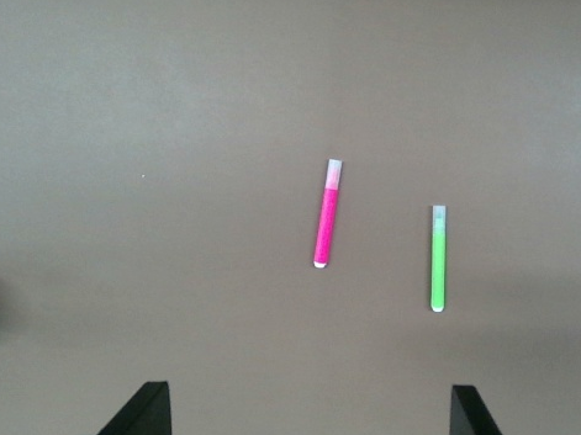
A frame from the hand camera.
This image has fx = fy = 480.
- When the green pen near column 438, row 210 is pulled away from the magenta pen near column 334, row 165, which side of the green pen near column 438, row 210 goes last, right or left? Answer in JSON.
- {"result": "left"}
- Sweeping your eyes across from the right edge, would the green pen near column 438, row 210 be seen before or after the midpoint? Answer in JSON.
- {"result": "before"}
